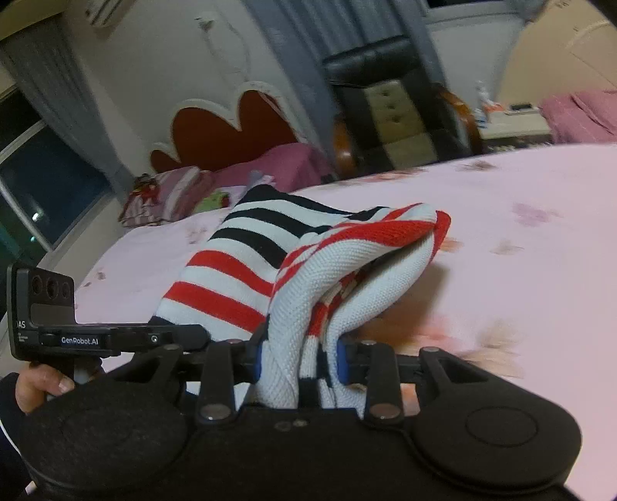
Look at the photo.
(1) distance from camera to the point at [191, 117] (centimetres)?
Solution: approximately 170.1 cm
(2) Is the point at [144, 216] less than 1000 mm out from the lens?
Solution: no
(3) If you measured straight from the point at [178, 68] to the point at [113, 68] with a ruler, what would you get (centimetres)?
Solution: approximately 72.6 cm
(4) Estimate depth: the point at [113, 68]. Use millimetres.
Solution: approximately 1518 mm
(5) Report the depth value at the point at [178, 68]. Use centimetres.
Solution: approximately 146.6 cm
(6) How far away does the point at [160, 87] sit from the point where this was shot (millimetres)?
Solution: approximately 1605 mm
